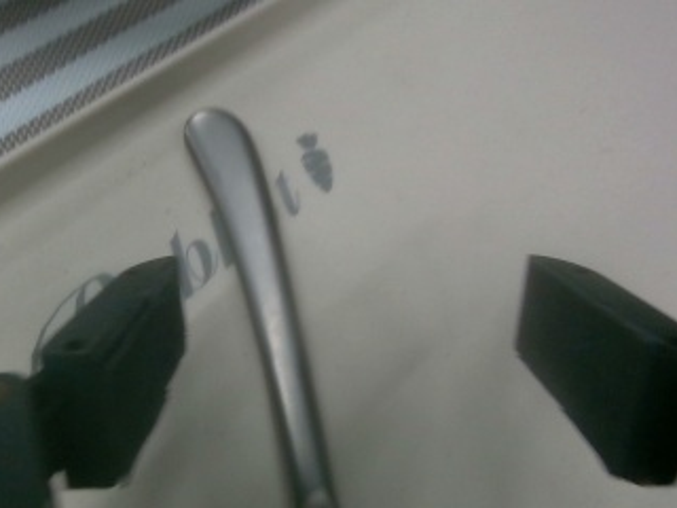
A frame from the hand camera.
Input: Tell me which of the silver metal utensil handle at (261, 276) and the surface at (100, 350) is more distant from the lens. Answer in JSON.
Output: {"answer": "silver metal utensil handle at (261, 276)"}
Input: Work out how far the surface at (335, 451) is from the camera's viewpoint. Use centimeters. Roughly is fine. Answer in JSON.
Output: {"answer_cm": 11}
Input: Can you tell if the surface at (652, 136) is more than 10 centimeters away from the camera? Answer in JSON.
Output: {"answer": true}
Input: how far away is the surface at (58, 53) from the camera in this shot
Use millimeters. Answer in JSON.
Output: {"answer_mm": 140}
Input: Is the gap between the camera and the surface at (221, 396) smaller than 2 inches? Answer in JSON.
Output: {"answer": false}
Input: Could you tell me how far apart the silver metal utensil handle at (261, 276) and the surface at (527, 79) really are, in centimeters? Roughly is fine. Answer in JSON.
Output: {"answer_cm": 12}
